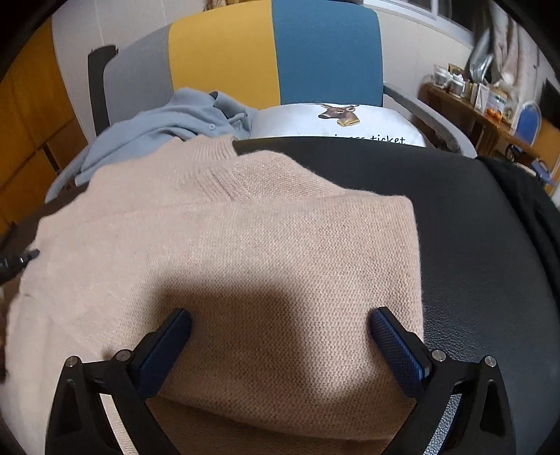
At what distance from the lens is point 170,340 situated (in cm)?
8.5

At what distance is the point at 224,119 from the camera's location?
56.9cm

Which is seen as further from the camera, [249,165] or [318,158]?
[318,158]

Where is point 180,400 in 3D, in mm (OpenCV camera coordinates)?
(-52, 81, 82)

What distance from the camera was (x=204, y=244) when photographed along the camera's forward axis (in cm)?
14.1

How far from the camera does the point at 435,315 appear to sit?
0.373 feet

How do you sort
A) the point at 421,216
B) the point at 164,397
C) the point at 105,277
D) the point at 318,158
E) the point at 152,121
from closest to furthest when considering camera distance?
the point at 164,397, the point at 105,277, the point at 421,216, the point at 318,158, the point at 152,121

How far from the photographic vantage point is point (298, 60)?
1.712ft

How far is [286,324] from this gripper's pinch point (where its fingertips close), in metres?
0.023

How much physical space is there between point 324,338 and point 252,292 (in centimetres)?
4.7

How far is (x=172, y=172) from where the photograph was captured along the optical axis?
213 mm

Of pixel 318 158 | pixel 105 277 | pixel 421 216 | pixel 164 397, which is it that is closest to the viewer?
pixel 164 397

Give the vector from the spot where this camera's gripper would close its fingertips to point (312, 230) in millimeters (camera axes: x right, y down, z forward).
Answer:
(21, -46, 12)

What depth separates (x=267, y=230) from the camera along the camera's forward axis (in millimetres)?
145

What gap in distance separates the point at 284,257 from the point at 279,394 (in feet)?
0.259

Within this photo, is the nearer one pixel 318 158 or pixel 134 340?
pixel 134 340

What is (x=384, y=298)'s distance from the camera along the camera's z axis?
0.109m

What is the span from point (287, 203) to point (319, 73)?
690 mm

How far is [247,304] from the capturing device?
4.55 inches

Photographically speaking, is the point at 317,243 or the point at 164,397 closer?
the point at 164,397

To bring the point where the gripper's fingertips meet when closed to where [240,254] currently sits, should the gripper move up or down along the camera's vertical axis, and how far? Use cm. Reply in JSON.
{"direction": "up", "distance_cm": 3.0}

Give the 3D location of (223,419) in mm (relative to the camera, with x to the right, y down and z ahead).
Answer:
(-28, 89, 80)

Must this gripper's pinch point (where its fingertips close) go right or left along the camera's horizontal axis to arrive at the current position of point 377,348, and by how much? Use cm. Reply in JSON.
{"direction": "right", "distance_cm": 5.0}

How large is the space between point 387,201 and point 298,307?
0.108m

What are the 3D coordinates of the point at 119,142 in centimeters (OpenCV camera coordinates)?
(-51.1, -32.7, 48.8)

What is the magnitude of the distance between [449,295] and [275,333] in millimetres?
131

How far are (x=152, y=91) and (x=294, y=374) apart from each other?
37.33 inches
